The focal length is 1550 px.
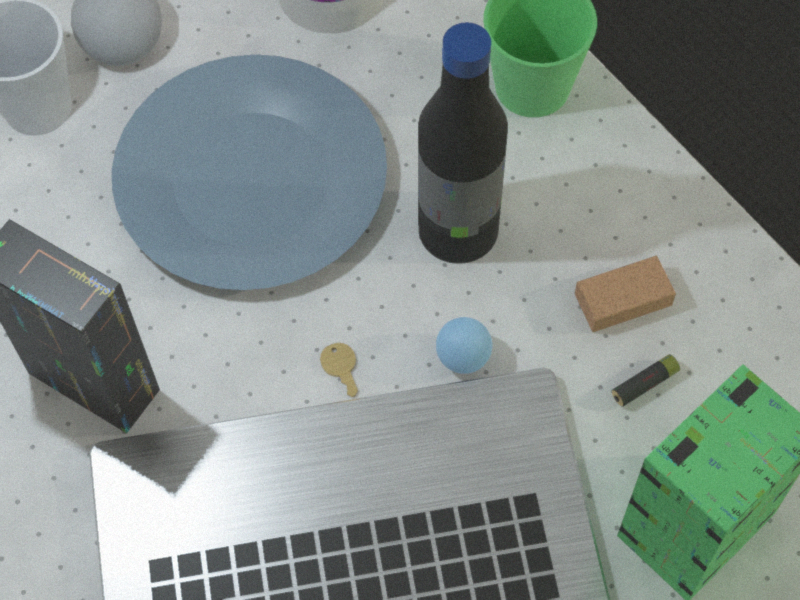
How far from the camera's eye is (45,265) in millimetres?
957

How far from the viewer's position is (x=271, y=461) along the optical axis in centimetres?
105.9

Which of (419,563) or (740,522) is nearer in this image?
(740,522)

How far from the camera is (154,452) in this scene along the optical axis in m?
1.063

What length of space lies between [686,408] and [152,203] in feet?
1.371

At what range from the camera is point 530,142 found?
46.75 inches

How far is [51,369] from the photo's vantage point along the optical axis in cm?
105.4

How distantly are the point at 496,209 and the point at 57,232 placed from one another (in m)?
0.329

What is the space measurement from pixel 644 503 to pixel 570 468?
98 mm

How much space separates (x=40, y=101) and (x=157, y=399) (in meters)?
0.244

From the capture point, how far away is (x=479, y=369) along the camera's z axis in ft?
3.615

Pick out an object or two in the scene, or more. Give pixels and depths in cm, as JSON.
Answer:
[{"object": "box", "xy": [73, 328], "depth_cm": 93.9}]

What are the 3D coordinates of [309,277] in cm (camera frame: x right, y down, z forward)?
(-6.6, -1.6, 113.7)

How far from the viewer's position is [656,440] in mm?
1076

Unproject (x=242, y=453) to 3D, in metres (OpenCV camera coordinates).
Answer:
(-0.108, 0.105, 1.062)

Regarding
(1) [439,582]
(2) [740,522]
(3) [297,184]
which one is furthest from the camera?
(3) [297,184]

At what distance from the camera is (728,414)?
926 mm

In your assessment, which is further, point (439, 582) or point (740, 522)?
point (439, 582)
